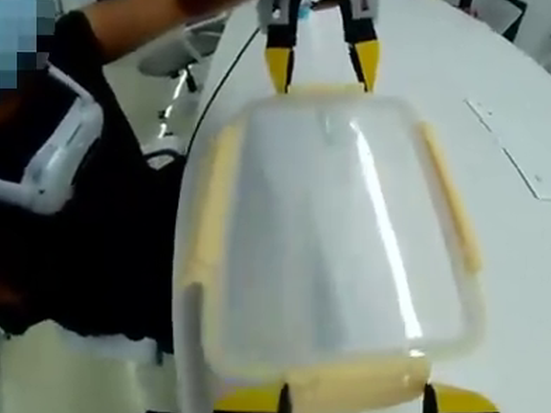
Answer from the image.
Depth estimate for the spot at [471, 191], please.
Looks like 376 millimetres.
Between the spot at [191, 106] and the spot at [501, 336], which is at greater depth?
The spot at [191, 106] is the more distant one.
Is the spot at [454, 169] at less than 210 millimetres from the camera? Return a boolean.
False
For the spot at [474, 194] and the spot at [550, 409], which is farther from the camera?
Probably the spot at [474, 194].
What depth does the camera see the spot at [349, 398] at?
I'd say 102 millimetres.
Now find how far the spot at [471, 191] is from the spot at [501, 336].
approx 225 millimetres
